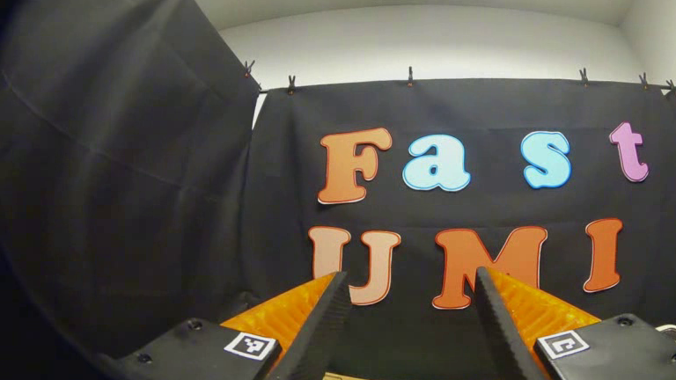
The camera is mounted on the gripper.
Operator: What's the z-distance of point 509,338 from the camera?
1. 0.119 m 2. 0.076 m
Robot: 2
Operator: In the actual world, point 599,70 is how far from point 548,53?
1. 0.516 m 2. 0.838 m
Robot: 1
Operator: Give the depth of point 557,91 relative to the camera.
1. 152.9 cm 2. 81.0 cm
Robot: 2
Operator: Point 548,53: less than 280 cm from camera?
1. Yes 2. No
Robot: 1
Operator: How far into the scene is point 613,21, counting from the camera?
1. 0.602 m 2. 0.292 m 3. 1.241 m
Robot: 3
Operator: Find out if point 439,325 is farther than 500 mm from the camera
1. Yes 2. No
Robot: 1
